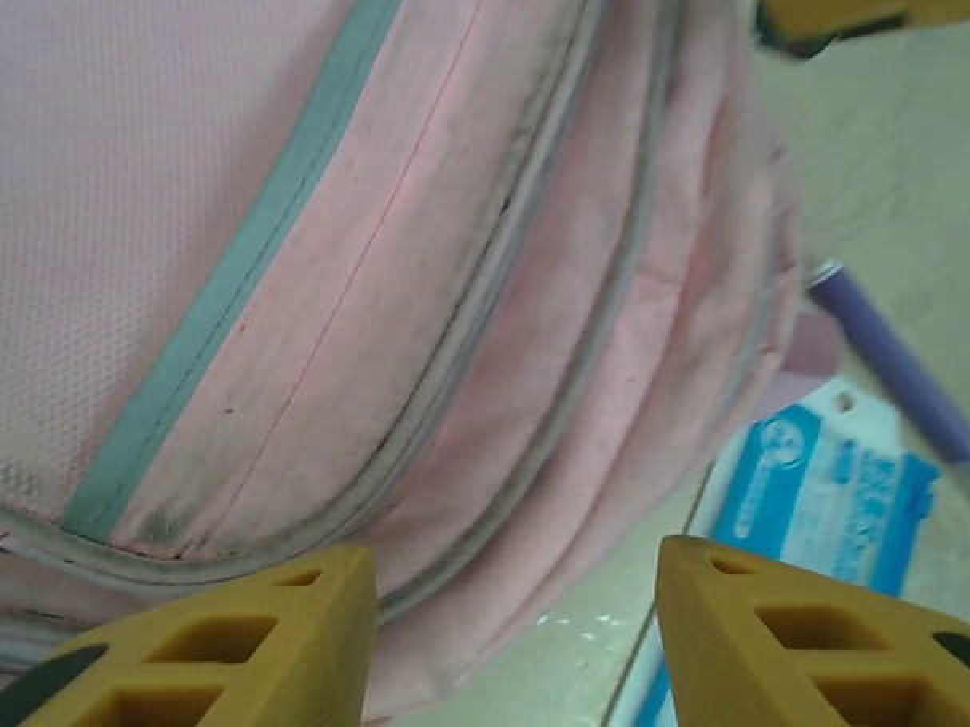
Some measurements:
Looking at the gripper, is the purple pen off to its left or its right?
Going by the photo, right.
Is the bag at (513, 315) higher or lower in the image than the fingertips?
The bag at (513, 315) is higher in the image.
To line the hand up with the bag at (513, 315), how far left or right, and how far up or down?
It needs 0.1 cm right and 0.8 cm up.
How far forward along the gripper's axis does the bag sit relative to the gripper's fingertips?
Approximately 7.5 cm.
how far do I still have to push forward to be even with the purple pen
Around 14.8 cm forward.
